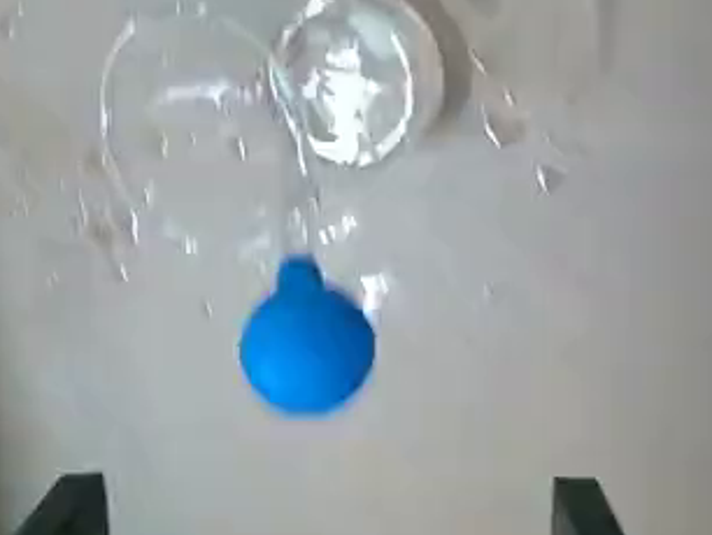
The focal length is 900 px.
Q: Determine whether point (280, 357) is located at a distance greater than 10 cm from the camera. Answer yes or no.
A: yes
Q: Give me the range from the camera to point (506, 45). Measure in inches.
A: 14.9 in
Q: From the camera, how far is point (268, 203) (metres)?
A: 0.474 m
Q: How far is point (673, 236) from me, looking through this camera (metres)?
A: 0.374 m
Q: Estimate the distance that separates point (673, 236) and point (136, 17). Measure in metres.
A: 0.295 m
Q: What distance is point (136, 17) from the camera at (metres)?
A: 0.473 m
